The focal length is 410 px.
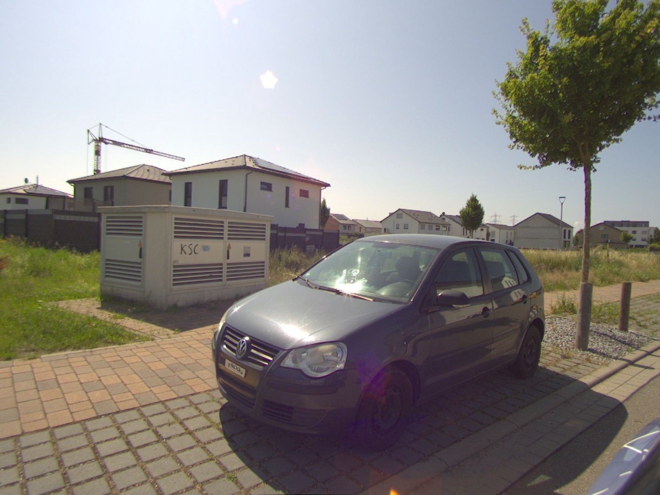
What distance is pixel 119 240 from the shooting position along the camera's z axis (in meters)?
7.52

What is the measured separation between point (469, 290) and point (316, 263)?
1.53 m

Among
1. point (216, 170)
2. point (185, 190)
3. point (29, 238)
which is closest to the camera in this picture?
point (29, 238)

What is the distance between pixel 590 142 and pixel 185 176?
1260 inches

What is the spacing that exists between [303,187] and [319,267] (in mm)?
33286

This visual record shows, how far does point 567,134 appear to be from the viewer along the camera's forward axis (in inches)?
274

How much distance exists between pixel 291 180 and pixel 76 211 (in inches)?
800

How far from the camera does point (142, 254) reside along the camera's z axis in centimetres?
701

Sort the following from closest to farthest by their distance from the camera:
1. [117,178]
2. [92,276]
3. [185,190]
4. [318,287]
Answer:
[318,287] < [92,276] < [185,190] < [117,178]

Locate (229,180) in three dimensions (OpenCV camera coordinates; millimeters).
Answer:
(-7832, -5027, 31340)

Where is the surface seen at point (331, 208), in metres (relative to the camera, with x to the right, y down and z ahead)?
(0.04, -4.51, 48.92)

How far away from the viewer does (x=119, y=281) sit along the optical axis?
7.50 m

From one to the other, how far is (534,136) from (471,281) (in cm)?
459

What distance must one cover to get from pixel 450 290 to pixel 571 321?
4.41 metres

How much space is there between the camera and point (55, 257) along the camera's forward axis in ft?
39.5

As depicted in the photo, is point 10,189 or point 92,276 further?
point 10,189

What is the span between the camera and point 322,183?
127 ft

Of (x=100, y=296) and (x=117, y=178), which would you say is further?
(x=117, y=178)

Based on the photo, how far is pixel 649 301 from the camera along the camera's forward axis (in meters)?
11.2

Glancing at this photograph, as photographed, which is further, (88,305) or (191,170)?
(191,170)

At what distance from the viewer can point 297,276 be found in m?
4.14

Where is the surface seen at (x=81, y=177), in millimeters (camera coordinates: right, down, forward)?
(-26775, -7270, 42625)

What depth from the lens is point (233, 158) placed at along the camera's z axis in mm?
34814
